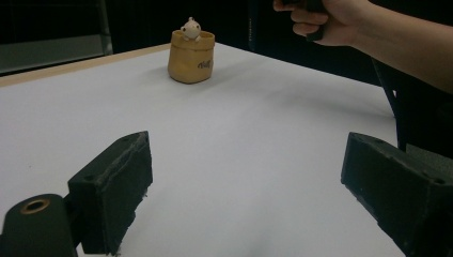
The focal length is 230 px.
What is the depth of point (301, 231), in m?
0.19
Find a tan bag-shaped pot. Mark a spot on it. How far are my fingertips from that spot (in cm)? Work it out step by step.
Where the fingertips would meet: pixel (246, 144), depth ≈ 11.4 cm
Tan bag-shaped pot: pixel (190, 61), depth ≈ 39.0 cm
Forward = object depth - fingertip depth = 39.0 - 11.4 = 27.6 cm
Right of the fingertips ≈ -7.0 cm
Down from the fingertips ≈ -12.0 cm
Distance = √(forward² + right² + down²) = √(27.6² + (-7.0)² + (-12.0)²) = 30.9 cm
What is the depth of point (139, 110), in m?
0.32
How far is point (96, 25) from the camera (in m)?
1.64
